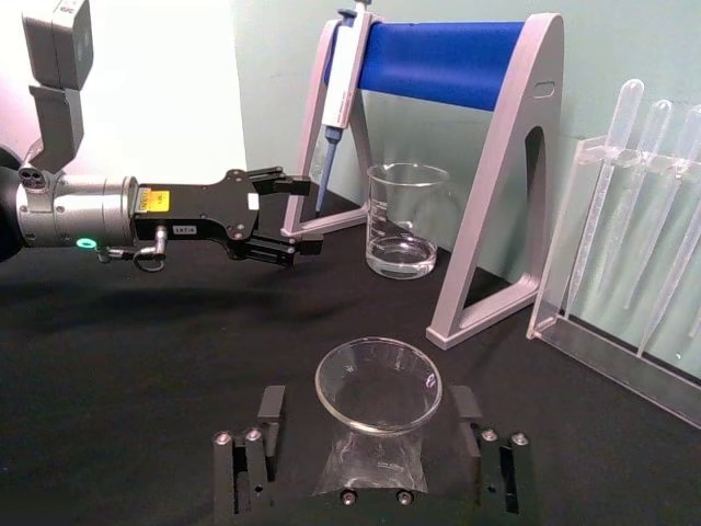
[request] Does the table seen at [219, 351] or the pipette seen at [343, 78] sit farther from the camera? Use a full sentence.
[reply] Looking at the table seen at [219, 351] and the pipette seen at [343, 78], the one further back is the pipette.
[request] Which is the more faraway one, pixel [234, 127] or pixel [655, 365]? Use a full sentence.
[reply] Given pixel [234, 127] and pixel [655, 365], the farther one from the lens is pixel [234, 127].
[request] Tell me the distance from the viewpoint to pixel [560, 296]. Use a full sentence.
[reply] The distance between the lens and pixel [560, 296] is 16.0 inches.
[request] Which sits in front relative to the camera, pixel [214, 170] or pixel [616, 186]? Use a full sentence.
[reply] Of pixel [214, 170] and pixel [616, 186], the camera is closer to pixel [616, 186].
[request] Out of pixel [559, 70] and pixel [134, 498], which one is the farther away? Use a full sentence.
[reply] Comparing pixel [559, 70] with pixel [134, 498], the object at greater depth is pixel [559, 70].
